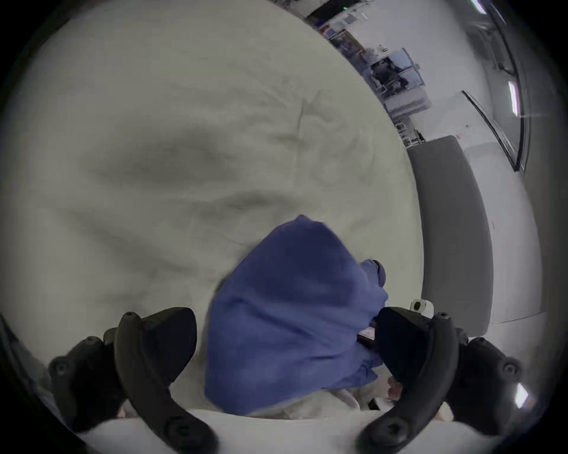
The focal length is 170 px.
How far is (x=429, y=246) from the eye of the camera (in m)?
0.830

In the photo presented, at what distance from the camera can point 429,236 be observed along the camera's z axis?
843 millimetres

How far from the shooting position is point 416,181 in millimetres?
1001

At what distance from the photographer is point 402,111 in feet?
12.948

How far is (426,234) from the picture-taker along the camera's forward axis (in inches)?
34.11

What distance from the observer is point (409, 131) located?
4.063 metres

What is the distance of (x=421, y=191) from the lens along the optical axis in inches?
37.61

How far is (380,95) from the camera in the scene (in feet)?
14.805

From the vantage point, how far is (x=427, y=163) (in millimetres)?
945
